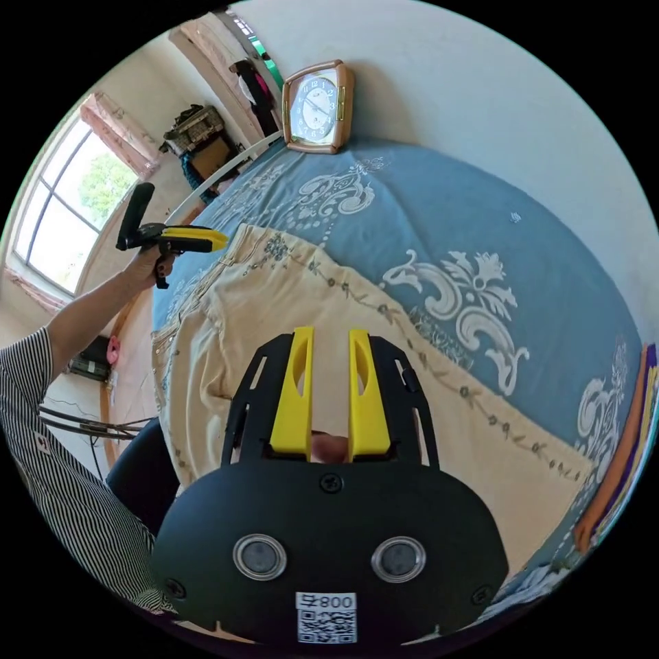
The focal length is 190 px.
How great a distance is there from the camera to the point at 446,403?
211mm

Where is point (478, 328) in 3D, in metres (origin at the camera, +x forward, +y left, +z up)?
(0.224, -0.205, 0.010)

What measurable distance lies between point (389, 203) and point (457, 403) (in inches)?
15.19

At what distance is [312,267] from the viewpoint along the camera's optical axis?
32.3 centimetres

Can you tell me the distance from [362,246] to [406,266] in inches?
3.63

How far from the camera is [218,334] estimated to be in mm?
342

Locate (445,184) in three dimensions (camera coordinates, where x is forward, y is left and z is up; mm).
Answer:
(309, -258, 342)

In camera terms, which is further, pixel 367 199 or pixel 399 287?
pixel 367 199

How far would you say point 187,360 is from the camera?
0.35 m

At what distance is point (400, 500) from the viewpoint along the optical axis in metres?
0.04

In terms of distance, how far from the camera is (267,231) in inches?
15.20

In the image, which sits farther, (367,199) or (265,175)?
(265,175)

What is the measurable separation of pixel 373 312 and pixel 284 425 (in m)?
0.22

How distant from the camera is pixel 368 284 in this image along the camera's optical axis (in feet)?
0.89

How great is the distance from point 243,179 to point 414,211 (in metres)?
0.80

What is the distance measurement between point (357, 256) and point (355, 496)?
336 mm

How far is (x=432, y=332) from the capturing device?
0.24 metres

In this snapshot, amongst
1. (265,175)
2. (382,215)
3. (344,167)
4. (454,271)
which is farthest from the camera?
(265,175)

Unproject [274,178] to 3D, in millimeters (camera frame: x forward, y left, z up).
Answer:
(542, 208, 565)

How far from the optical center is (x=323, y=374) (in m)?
0.27

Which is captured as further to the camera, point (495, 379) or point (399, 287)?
point (399, 287)

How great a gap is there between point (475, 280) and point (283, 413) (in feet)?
1.04

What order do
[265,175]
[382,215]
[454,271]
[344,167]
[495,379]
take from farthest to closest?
[265,175]
[344,167]
[382,215]
[454,271]
[495,379]
